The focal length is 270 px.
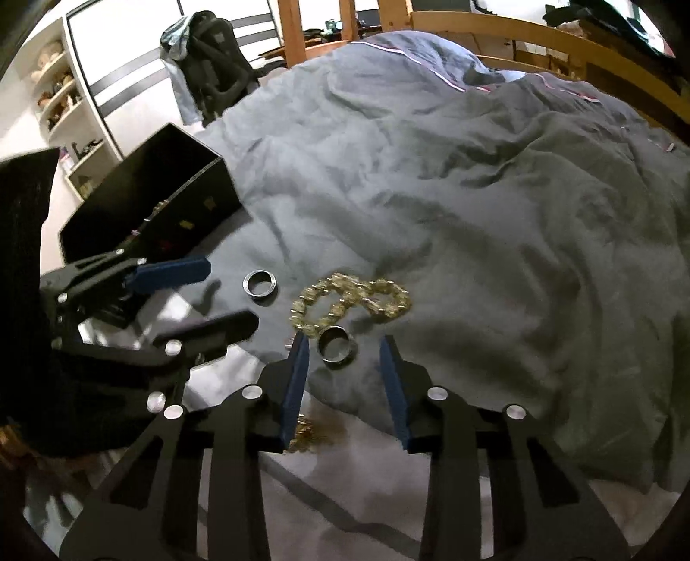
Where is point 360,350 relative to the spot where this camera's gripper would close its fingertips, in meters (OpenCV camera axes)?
(0.007, 0.000, 0.004)

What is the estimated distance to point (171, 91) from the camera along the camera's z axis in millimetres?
1273

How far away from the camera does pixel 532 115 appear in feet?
0.689

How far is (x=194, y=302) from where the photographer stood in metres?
0.171

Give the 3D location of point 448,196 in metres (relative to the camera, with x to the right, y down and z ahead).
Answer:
(0.070, -0.056, 0.165)

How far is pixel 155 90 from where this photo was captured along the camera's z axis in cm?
116.3

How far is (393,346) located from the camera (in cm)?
10.2

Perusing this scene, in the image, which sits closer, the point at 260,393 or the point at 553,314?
the point at 260,393

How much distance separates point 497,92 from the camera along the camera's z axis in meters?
0.238

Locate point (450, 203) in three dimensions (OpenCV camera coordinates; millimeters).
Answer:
(66, -48, 154)

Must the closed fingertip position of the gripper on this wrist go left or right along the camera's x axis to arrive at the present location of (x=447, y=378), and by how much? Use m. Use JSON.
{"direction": "right", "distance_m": 0.046}

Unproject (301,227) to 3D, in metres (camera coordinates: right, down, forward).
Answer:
(-0.030, -0.036, 0.182)

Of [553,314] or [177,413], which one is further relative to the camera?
[553,314]

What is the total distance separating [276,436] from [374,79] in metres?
0.429

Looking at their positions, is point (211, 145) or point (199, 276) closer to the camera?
point (199, 276)

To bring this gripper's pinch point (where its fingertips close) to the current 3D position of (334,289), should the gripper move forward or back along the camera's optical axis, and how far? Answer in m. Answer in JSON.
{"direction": "forward", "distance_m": 0.027}

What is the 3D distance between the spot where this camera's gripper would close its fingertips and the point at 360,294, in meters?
0.034

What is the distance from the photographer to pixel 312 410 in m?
0.121

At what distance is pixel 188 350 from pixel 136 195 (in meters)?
0.229

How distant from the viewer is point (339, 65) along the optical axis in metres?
0.319

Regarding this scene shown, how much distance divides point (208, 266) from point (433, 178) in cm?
19.2

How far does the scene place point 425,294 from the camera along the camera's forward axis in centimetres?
13.8

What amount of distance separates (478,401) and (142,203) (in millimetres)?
335

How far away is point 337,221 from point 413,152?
0.380 ft

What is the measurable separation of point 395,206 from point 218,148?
232 mm

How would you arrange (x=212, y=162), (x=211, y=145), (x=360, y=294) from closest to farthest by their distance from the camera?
(x=360, y=294) < (x=212, y=162) < (x=211, y=145)

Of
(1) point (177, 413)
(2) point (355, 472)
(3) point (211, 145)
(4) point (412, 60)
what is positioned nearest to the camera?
(1) point (177, 413)
